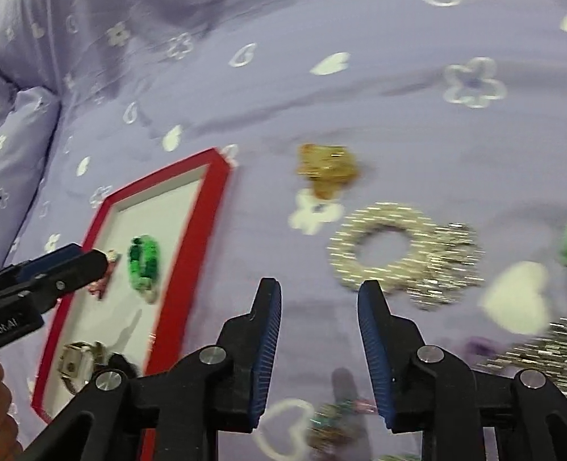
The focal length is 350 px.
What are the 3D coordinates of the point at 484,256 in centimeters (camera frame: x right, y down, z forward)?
(10.7, 1.6, 16.6)

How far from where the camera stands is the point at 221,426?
7.2cm

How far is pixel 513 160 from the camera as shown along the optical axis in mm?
176

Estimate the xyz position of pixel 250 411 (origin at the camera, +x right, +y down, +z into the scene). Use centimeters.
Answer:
(-0.8, 4.1, 7.1)

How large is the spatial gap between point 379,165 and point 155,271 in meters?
0.22

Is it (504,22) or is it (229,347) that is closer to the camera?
(229,347)

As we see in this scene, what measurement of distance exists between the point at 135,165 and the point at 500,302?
1.543 ft

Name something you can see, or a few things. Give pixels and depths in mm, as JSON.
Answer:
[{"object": "watch", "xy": [75, 364], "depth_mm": 302}]

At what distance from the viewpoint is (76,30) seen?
0.51 m

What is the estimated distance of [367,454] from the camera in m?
0.14

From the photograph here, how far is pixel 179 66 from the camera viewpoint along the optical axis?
468 mm

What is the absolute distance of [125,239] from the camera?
0.39m

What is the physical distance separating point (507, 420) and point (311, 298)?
6.10 inches

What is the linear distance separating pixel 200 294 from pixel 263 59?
27.0 cm

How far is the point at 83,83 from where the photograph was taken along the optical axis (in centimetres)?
59.8

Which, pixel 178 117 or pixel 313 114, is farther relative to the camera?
pixel 178 117

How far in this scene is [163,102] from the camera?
1.549 feet

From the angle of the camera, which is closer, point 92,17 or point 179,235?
point 179,235
